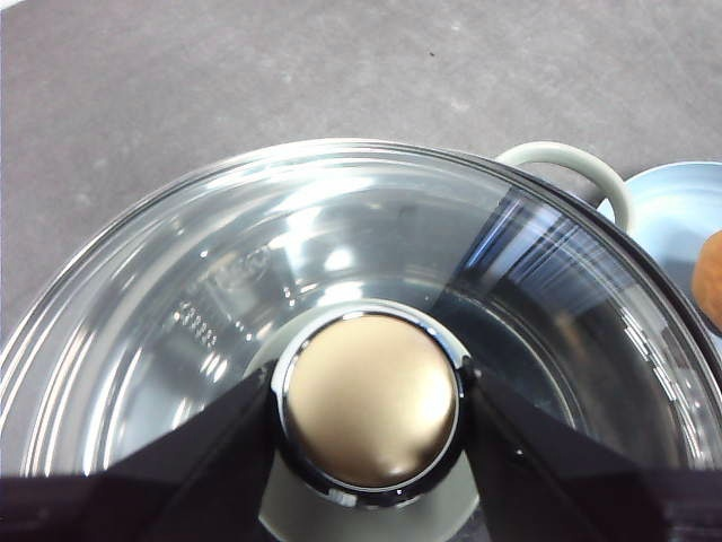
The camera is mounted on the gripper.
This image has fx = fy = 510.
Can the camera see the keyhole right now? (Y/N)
N.
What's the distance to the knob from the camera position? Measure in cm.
10.5 centimetres.
